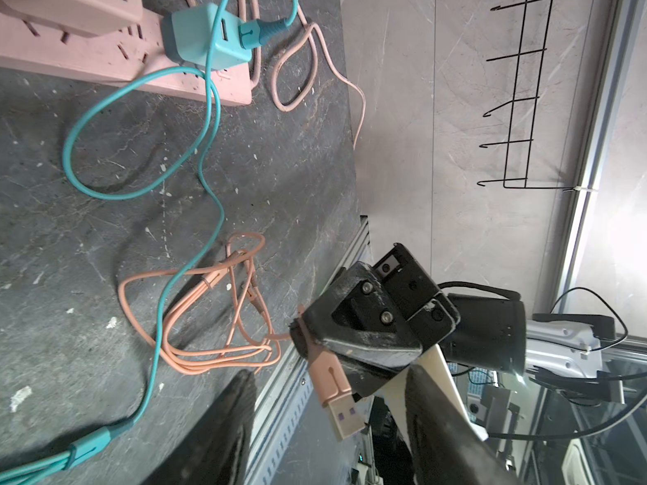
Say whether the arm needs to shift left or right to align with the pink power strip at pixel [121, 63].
Left.
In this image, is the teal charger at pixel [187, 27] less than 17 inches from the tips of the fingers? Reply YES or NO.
YES.
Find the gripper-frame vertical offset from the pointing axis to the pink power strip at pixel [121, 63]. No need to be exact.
Up 0.10 meters.
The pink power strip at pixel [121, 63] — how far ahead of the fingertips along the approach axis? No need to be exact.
0.13 meters.
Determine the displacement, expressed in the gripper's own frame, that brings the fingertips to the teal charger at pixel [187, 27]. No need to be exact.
Left 0.09 meters, up 0.12 meters, forward 0.15 meters.
